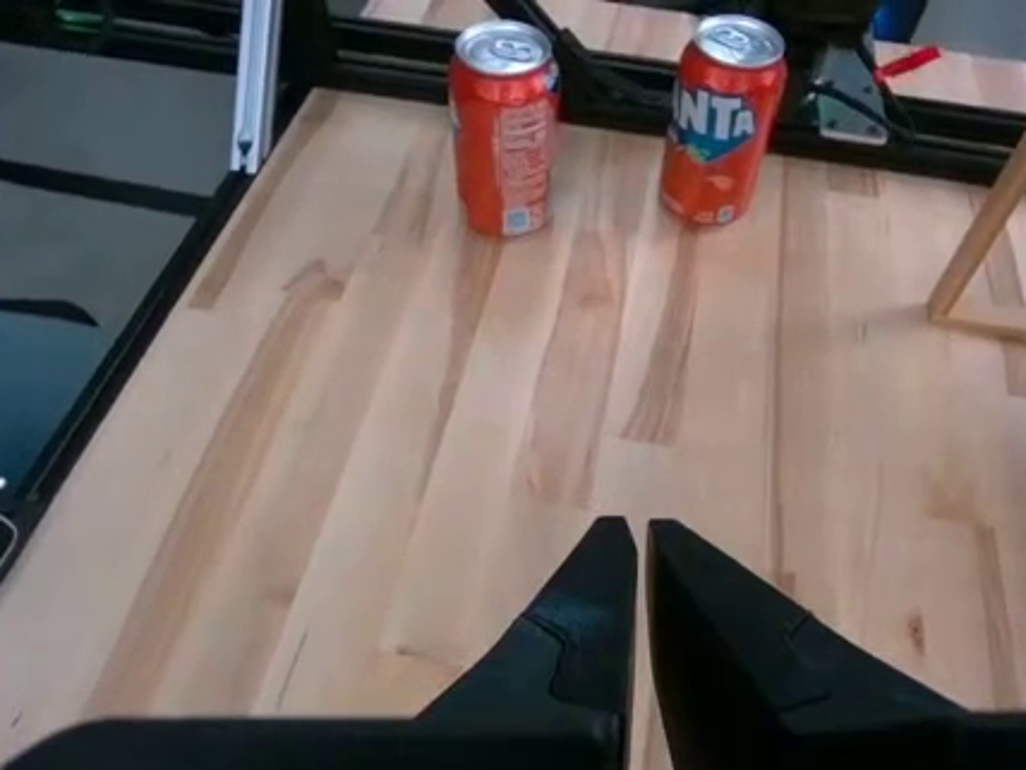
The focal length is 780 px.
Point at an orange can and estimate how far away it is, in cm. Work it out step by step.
Pixel: (725, 118)
Edge pixels: (671, 109), (770, 129)
Size in the image = sqrt((770 - 671)^2 + (129 - 109)^2) = 101 px
Physical size: about 6.2 cm
Depth = focal length * physical size / size in the image = 780 * 6.2 / 101 = 47.9 cm
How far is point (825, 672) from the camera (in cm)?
6.4
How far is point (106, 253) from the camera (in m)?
1.697
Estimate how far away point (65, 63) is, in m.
2.099
